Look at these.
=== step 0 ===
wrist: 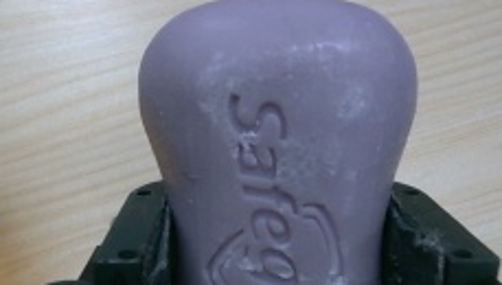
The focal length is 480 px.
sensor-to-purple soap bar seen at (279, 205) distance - 0.079 m.
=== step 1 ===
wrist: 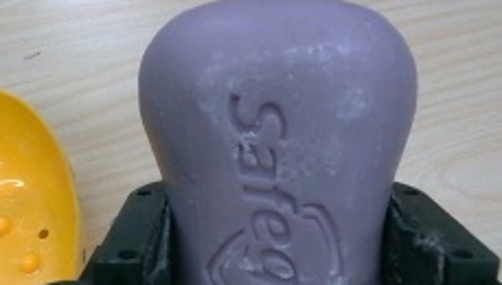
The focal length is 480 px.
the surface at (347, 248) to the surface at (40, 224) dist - 0.148 m.
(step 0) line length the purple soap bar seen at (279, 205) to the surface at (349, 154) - 0.014 m.
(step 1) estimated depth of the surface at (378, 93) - 0.079 m.
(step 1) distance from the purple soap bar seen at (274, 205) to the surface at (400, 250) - 0.024 m.
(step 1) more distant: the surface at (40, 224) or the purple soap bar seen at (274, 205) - The surface at (40, 224).
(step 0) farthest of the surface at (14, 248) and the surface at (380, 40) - The surface at (14, 248).
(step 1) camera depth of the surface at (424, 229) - 0.079 m.
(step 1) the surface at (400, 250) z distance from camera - 0.082 m.
